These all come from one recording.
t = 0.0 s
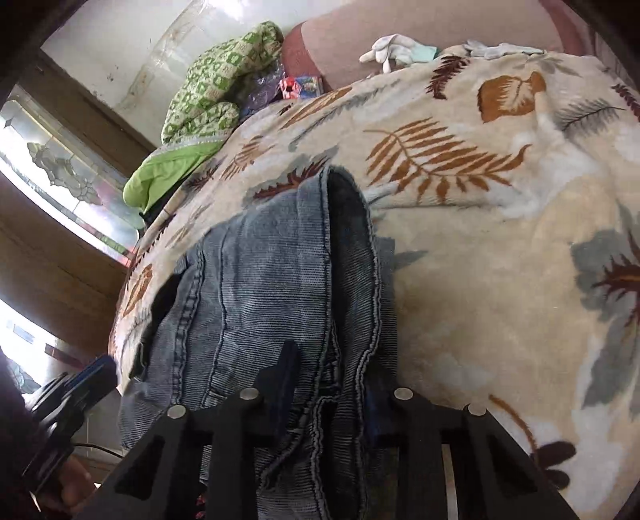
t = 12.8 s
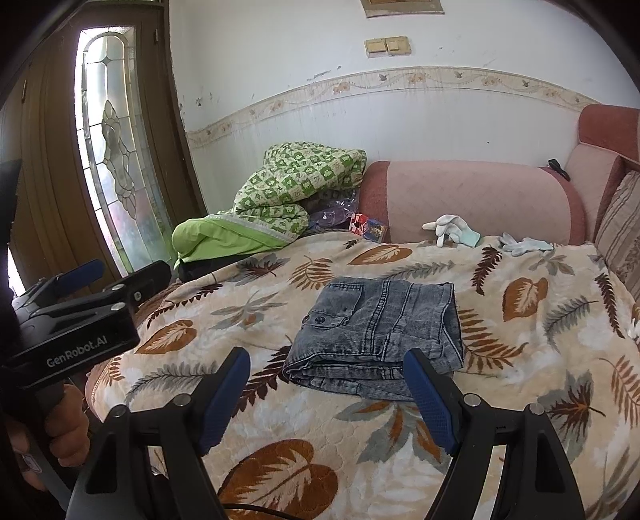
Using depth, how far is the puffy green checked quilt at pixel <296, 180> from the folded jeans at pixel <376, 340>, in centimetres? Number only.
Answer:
59.1
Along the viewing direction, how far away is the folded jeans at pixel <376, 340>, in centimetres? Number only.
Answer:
27.3
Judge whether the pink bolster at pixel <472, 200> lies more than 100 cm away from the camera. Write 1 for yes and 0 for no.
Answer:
0
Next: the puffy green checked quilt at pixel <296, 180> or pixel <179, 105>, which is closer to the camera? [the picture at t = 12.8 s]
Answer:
puffy green checked quilt at pixel <296, 180>
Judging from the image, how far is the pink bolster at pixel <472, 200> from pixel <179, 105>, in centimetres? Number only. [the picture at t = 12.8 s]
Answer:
139.9
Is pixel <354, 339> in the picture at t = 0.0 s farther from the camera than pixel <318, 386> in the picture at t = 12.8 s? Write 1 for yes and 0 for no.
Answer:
0
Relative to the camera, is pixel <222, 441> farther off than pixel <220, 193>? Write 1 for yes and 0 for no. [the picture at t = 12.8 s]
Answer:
0
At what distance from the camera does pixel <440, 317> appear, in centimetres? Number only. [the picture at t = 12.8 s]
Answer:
29.4
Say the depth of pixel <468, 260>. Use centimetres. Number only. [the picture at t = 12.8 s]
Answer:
51.6
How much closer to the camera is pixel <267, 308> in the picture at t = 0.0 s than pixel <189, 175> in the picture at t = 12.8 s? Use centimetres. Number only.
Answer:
92.6
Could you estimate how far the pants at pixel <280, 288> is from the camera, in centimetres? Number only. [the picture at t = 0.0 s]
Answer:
12.1
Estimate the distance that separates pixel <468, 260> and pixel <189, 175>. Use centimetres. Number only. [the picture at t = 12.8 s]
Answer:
127.0
